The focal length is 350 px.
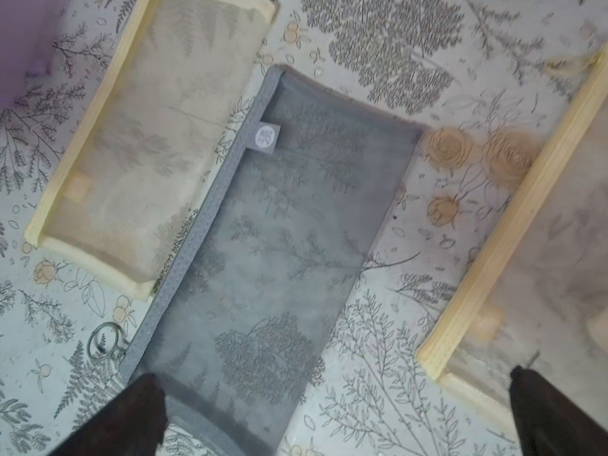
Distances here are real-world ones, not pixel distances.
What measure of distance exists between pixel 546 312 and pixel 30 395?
354mm

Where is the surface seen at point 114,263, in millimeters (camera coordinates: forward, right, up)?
(279, -139, -23)

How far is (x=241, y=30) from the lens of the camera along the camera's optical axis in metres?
0.274

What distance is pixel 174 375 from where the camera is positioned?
259mm

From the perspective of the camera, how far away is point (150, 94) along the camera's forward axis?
0.288 metres

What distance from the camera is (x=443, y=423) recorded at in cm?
21.5

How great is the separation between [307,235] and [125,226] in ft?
0.463

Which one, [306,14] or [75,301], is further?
[75,301]

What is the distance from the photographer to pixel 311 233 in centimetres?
24.6

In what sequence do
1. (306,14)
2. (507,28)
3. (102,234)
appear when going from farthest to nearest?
(102,234) > (306,14) > (507,28)

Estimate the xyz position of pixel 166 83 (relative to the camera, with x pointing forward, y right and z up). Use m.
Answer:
(0.286, -0.109, 0.109)

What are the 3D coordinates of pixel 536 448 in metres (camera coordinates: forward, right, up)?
(0.085, 0.057, -0.050)

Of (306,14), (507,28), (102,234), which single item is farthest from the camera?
(102,234)

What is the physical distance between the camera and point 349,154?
0.244 metres

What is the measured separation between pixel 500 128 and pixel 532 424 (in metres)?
0.187

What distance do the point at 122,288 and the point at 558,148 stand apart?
306 millimetres

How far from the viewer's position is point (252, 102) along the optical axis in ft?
0.876

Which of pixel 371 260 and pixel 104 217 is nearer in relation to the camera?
pixel 371 260

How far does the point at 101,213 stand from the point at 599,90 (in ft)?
1.169

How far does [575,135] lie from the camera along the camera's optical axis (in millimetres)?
203

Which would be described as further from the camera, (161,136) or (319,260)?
(161,136)

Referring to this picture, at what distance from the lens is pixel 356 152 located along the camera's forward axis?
0.243 meters

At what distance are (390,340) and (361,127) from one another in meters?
0.135
